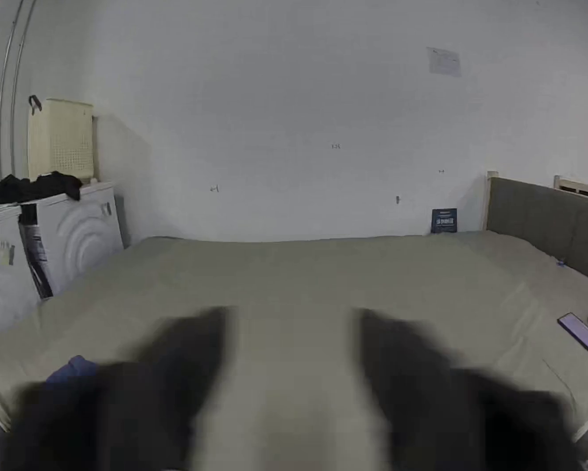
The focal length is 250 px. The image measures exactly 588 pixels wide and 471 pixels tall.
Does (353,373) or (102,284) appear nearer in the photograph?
(353,373)

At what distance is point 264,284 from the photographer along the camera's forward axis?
820mm

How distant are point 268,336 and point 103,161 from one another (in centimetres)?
147.7

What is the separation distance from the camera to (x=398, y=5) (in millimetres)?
908

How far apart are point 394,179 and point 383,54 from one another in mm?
676

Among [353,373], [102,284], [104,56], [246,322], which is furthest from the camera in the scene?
[104,56]

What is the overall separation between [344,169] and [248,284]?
0.755 m

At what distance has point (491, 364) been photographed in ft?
1.287

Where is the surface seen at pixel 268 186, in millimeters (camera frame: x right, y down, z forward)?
(-128, -247, 1255)

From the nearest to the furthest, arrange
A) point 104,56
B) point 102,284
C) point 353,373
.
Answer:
point 353,373 → point 102,284 → point 104,56

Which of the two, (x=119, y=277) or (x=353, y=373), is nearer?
(x=353, y=373)

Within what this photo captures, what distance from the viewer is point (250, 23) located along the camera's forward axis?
98.5 centimetres

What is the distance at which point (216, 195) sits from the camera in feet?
4.189

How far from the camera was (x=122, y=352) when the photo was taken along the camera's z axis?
472 mm

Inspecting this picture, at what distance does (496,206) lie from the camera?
1085mm

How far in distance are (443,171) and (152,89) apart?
170.3cm

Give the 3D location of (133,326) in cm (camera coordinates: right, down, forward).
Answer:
(-42.8, 25.7, 56.5)

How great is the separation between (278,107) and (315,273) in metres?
0.816

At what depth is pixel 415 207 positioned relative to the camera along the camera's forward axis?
4.153ft

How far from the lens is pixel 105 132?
1.175 m

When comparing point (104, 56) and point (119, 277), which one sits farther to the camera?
point (104, 56)

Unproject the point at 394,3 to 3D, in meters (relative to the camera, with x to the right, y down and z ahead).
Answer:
(0.571, -1.265, 0.907)

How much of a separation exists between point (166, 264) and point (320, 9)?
4.789ft
